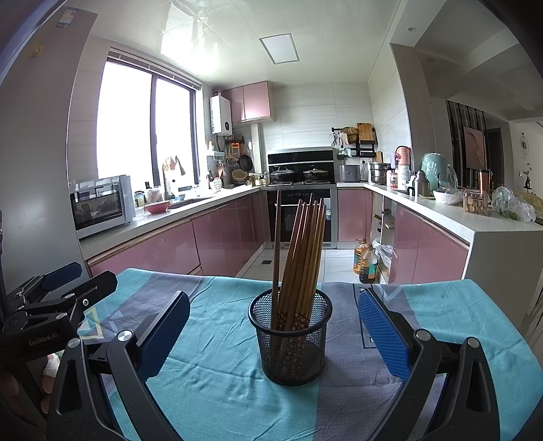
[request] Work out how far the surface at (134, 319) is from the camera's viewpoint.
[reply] Around 31.1 cm.
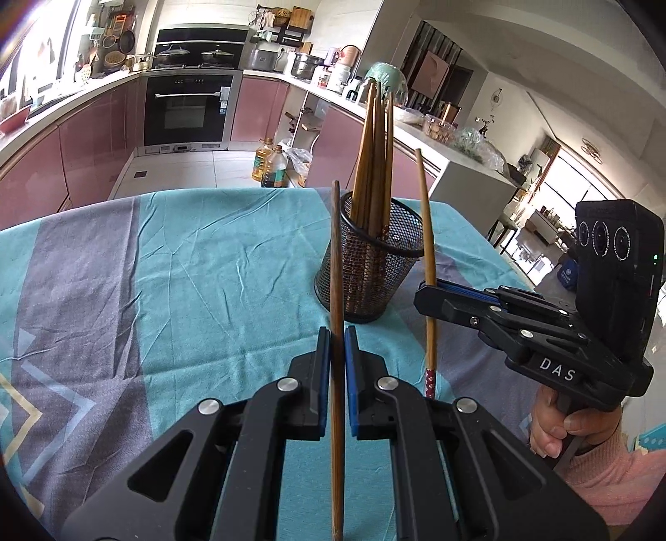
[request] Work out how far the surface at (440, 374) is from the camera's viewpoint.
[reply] Around 21.9 cm.
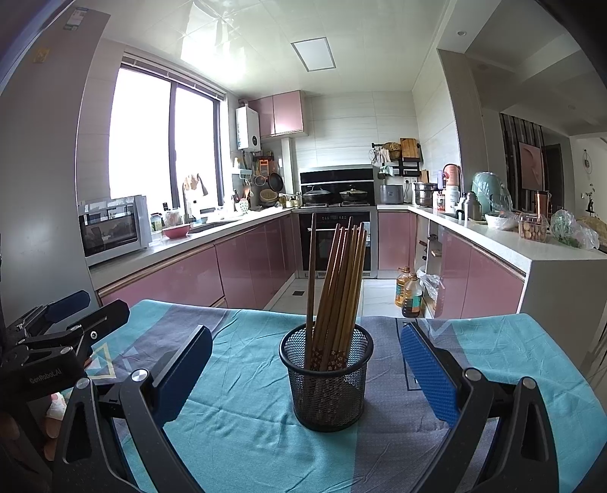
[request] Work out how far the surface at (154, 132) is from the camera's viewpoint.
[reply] Around 130.2 cm.
